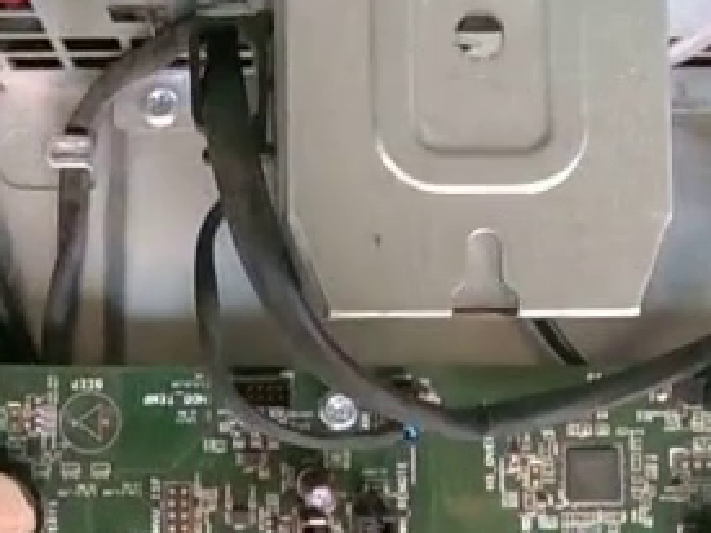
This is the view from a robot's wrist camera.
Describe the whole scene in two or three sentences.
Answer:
The photo shows the inside of an electronic device, with a green circuit board along the bottom and a silvery bracket or housing above it. Dark cables run down from a slotted panel at the top and curve across the board. Small chips, screws and printed labels are visible on the board.
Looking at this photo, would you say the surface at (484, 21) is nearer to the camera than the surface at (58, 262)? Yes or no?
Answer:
Yes.
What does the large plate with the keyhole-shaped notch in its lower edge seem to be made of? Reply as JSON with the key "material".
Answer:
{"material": "metal"}
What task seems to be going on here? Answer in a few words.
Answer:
Working on or inspecting opened electronics
